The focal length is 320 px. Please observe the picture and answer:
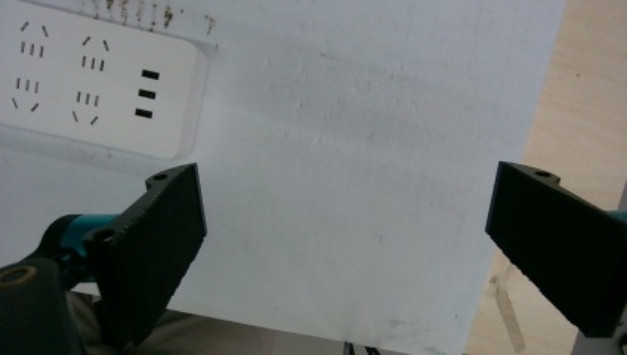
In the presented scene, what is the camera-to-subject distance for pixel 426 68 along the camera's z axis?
262 mm

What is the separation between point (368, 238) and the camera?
275 millimetres

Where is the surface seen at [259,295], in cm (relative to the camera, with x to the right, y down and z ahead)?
(-4.6, 10.2, 27.7)

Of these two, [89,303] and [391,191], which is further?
[89,303]

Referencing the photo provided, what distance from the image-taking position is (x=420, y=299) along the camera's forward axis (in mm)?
282

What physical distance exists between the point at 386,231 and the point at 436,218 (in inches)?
1.76

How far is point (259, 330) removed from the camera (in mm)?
437

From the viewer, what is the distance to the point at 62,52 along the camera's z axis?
0.734 ft

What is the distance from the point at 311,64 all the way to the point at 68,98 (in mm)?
179

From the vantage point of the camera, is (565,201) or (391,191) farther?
(391,191)

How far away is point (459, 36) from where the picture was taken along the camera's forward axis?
261 mm

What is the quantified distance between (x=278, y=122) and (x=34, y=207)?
213mm

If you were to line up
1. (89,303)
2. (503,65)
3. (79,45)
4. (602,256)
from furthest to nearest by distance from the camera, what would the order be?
(89,303), (503,65), (79,45), (602,256)

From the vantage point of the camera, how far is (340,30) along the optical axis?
0.840ft

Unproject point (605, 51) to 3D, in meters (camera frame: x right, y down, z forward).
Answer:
(0.260, -0.112, 0.285)

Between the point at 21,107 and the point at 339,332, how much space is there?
0.302m

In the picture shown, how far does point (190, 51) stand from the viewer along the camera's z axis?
0.742 feet

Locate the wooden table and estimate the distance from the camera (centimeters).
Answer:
(584,95), 28.8 centimeters
